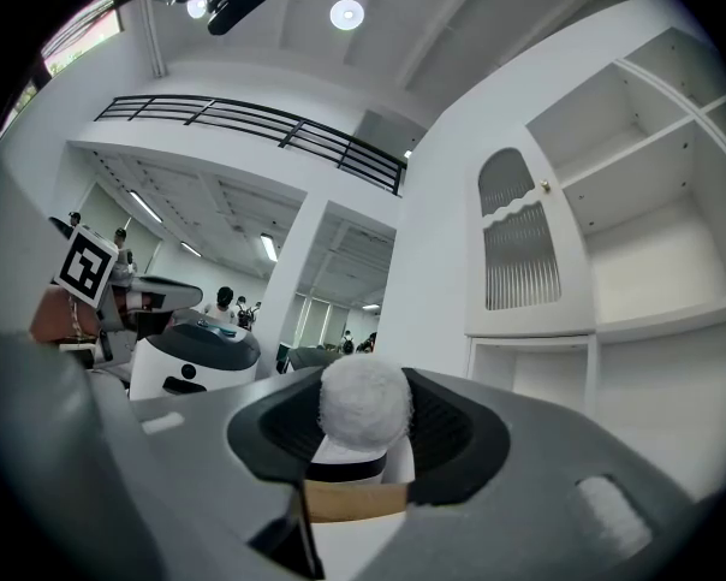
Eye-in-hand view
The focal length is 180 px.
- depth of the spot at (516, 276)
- 33.3 cm.
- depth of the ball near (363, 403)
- 8.8 cm.
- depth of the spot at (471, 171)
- 54.0 cm.
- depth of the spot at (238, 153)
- 130.4 cm.
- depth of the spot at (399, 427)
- 8.6 cm.
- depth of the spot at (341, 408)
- 8.9 cm.
